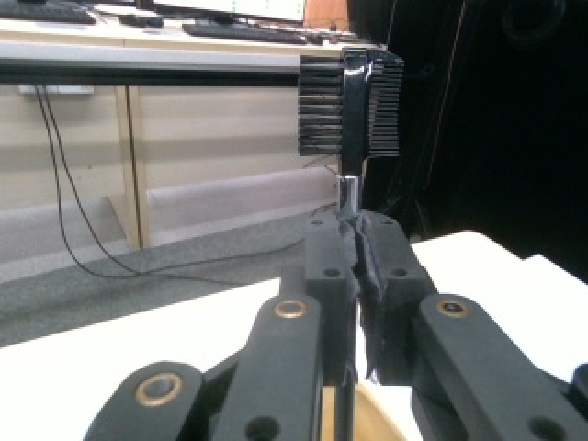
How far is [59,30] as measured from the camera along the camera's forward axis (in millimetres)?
1043

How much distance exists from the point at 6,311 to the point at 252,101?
3.285 ft

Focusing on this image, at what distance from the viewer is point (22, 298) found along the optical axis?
48.72 inches

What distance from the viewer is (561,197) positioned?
3.432 ft

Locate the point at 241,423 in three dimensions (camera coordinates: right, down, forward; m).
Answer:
(-0.006, 0.025, 0.049)

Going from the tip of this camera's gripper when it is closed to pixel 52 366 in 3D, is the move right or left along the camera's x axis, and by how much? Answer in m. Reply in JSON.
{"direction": "left", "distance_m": 0.205}

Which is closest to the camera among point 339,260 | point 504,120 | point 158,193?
point 339,260

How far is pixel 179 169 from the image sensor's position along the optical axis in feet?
4.664

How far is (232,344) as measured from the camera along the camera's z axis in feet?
1.184

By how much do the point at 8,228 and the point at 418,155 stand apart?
1345 millimetres

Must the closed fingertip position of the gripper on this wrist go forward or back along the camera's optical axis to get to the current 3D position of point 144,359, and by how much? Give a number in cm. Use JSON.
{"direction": "forward", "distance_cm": 22.3}

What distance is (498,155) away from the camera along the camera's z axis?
3.981 ft

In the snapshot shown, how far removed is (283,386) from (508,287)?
46.5 cm

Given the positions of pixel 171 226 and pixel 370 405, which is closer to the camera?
pixel 370 405

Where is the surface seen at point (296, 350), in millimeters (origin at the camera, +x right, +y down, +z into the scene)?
(1, 20, 62)

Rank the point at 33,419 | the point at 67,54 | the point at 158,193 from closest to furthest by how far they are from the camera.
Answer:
the point at 33,419, the point at 67,54, the point at 158,193

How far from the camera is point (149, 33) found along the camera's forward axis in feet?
3.882

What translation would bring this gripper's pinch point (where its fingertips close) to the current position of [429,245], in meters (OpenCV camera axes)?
(0.171, 0.027, 0.427)

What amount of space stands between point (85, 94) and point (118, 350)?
1.025 meters

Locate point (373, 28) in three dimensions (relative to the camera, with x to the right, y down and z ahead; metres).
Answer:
(0.363, -0.867, 1.781)

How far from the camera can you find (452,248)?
1.759ft

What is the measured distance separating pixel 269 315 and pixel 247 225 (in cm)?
168.0

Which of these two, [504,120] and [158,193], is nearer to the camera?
[504,120]

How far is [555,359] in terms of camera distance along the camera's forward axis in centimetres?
36.0

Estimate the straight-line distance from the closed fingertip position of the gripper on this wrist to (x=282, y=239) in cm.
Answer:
157.4

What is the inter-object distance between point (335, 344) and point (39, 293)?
1440 mm
